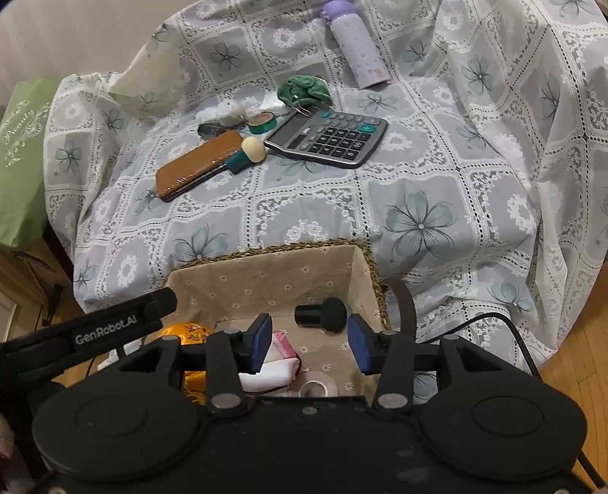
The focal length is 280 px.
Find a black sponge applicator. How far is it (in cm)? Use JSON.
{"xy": [323, 314], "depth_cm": 30.0}
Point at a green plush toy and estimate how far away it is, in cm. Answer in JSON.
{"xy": [304, 89], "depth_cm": 38.2}
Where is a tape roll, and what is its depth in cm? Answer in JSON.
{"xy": [318, 388], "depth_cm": 25.7}
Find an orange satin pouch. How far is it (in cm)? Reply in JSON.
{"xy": [188, 331], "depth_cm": 24.7}
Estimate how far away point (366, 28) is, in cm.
38.6
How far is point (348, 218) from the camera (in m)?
0.275
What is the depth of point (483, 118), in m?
0.302
